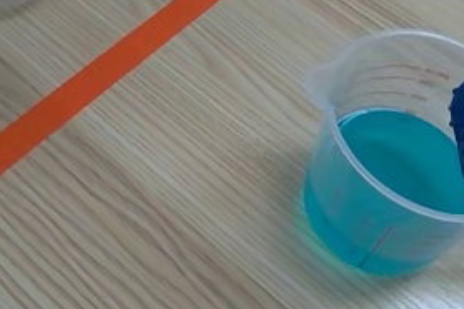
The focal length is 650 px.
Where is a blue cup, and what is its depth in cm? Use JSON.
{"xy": [388, 201], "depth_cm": 26.1}
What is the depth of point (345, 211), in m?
0.288
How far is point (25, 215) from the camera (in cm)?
31.8
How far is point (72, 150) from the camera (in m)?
0.340
